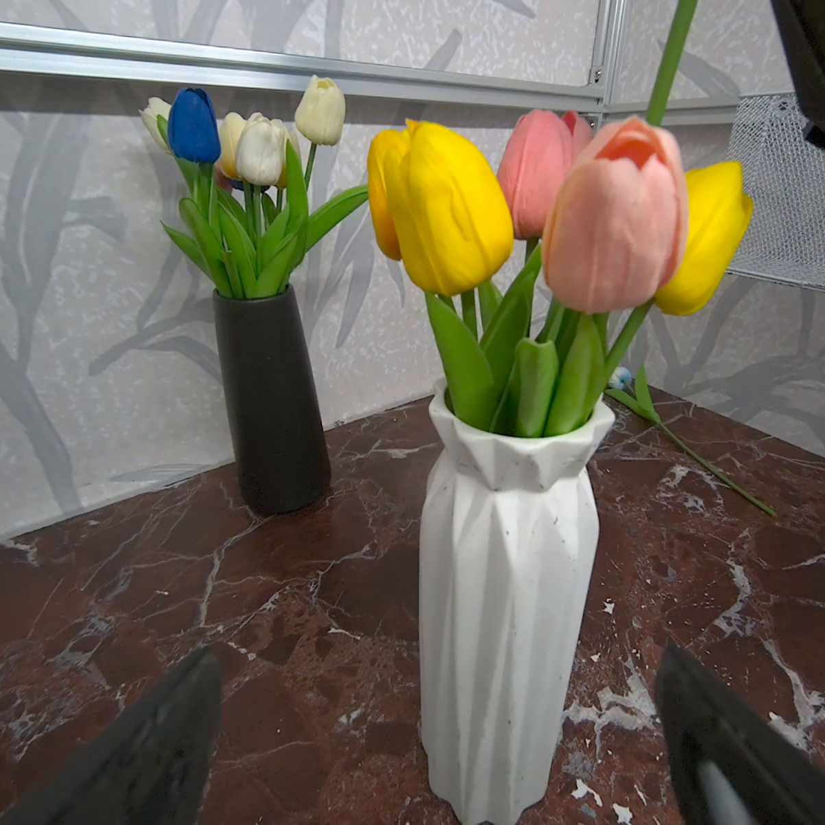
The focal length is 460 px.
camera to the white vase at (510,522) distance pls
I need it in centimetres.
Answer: 17.5 cm
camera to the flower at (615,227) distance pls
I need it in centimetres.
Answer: 10.6 cm
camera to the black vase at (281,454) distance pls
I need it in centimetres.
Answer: 45.9 cm
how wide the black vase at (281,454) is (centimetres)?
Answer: 8.3 cm
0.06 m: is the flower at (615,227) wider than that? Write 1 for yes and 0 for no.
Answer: 0
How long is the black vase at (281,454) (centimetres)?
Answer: 20.5 cm
